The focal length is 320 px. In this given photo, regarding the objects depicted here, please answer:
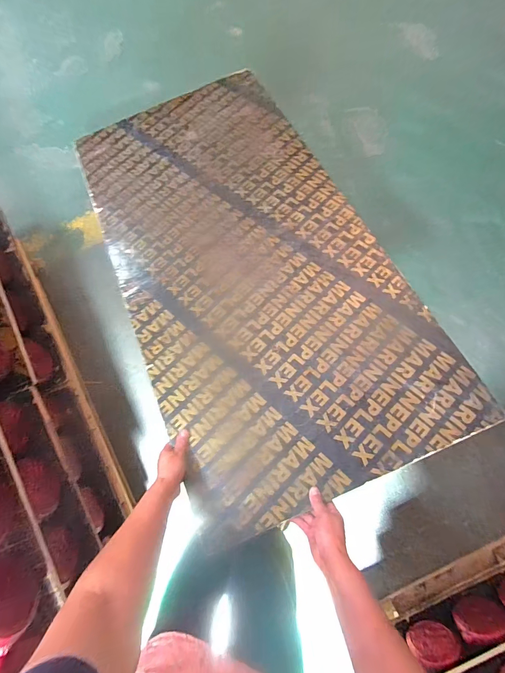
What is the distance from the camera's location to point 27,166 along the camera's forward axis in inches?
43.64

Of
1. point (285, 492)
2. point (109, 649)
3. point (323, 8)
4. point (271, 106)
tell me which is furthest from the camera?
point (323, 8)

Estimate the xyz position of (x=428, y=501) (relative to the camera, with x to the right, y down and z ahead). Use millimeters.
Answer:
(649, 613, 1166)

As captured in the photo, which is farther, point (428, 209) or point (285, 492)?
point (428, 209)

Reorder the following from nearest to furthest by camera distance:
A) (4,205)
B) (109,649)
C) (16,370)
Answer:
(109,649) → (16,370) → (4,205)

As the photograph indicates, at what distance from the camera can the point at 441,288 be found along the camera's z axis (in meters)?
1.201

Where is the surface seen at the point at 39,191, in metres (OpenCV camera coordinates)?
(-0.735, -0.495, 1.097)

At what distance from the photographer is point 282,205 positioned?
32.48 inches

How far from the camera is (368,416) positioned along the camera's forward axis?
609 millimetres

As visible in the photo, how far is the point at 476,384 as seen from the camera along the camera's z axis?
1.998ft

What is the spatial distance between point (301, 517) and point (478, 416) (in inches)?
14.86

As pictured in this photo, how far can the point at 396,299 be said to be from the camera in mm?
703

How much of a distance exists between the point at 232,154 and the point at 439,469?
127.5 centimetres

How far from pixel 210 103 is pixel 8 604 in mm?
1258

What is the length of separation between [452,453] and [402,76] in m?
1.379

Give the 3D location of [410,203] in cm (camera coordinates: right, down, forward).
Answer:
(57.0, -47.6, 119.8)

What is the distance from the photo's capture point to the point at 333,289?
28.42 inches

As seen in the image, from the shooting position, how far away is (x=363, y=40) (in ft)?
3.950

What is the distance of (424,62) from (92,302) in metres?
1.427

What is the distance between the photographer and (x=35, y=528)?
55.2 centimetres

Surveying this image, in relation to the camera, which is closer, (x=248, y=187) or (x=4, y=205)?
(x=248, y=187)

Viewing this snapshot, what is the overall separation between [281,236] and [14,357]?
0.701 m
